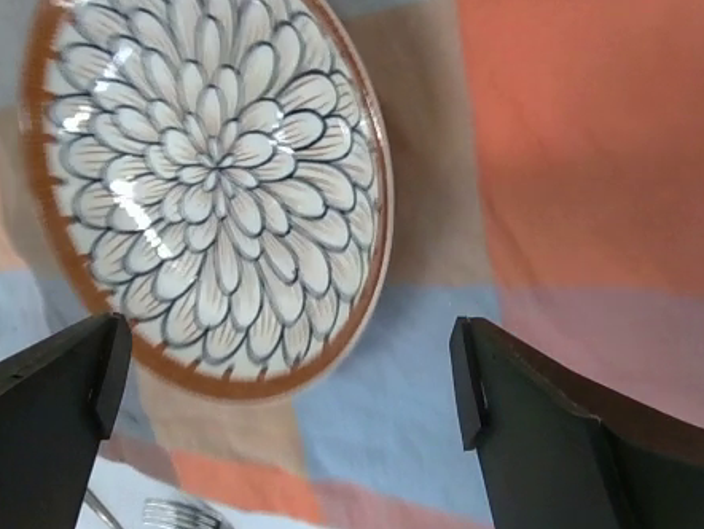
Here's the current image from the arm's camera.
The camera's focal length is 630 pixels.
> Is the separation between the spot at column 580, row 171 and the camera under 15 inches?
A. No
B. Yes
B
> So which is further, the spot at column 483, row 443 or the spot at column 195, row 83?
A. the spot at column 483, row 443
B. the spot at column 195, row 83
B
> If I'm looking through this camera, how far away is the spot at column 99, row 440?
A. 9.4 inches
B. 5.4 inches
C. 3.1 inches
B
